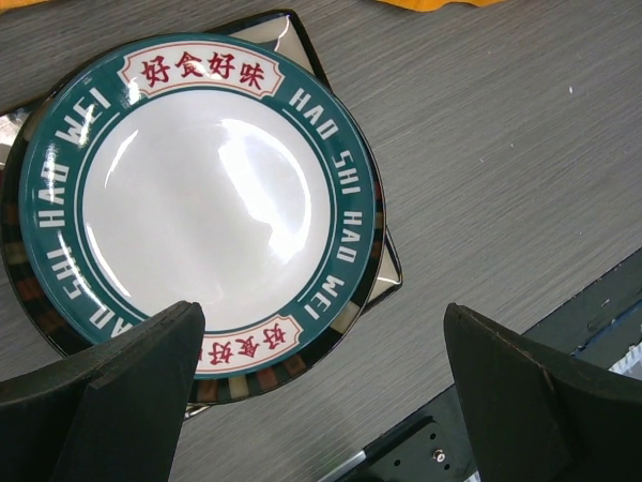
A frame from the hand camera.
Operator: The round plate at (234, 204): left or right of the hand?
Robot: Left
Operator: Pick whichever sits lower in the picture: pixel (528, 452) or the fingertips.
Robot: Pixel (528, 452)
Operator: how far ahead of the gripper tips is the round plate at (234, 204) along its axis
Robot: Around 11.6 cm
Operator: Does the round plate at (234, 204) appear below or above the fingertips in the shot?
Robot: Above
